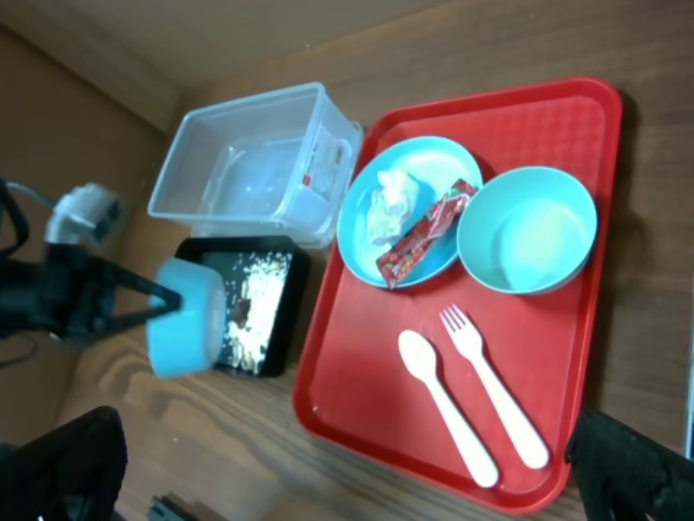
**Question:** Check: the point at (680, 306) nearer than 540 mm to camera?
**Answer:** Yes.

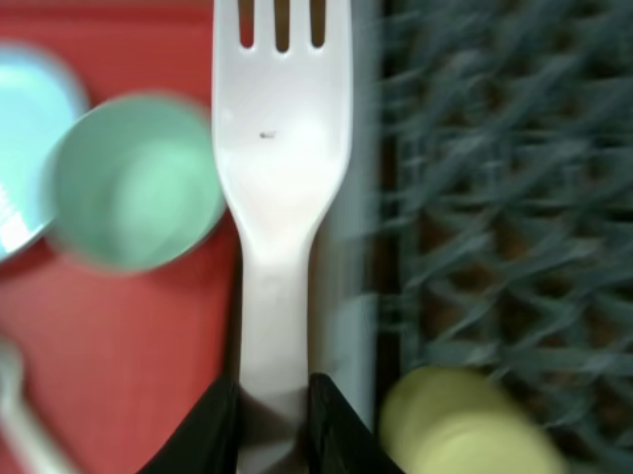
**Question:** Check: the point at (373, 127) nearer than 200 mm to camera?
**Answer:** No.

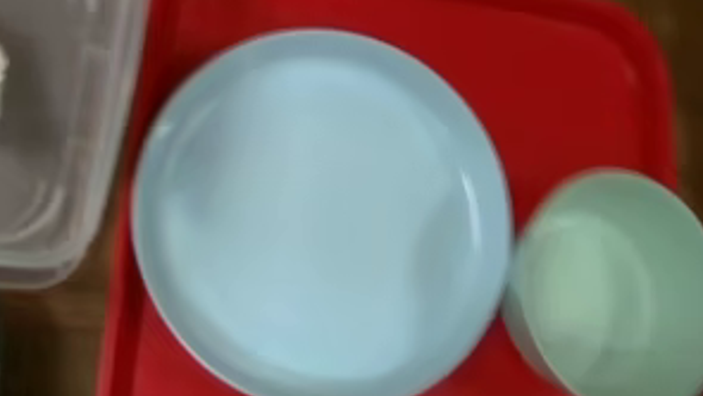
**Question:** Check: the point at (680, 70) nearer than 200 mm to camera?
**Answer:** No.

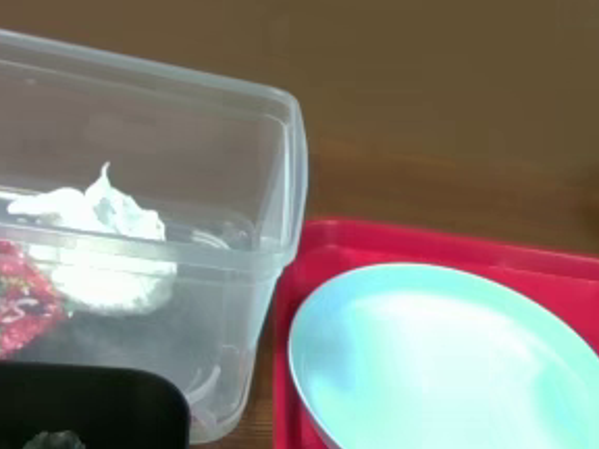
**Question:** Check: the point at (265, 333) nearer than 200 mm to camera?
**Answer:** No.

